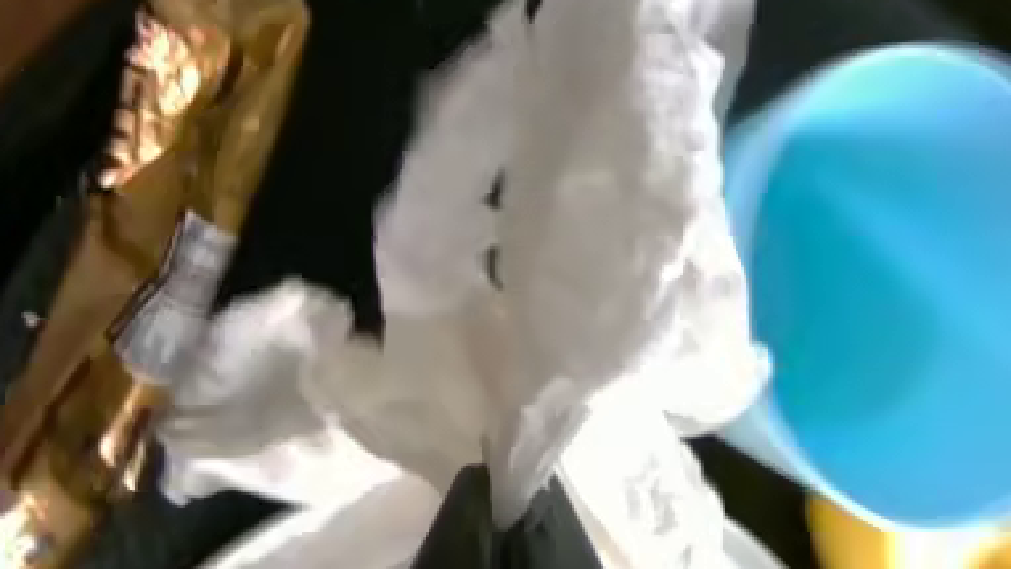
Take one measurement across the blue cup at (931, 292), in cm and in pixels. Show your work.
Actual size ≈ 7.4 cm
Endpoints: (931, 46), (931, 527)
Size in pixels = 527 - 46 = 481 px
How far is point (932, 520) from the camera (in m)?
0.130
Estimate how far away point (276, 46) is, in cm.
16.0
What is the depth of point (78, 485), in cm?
15.0
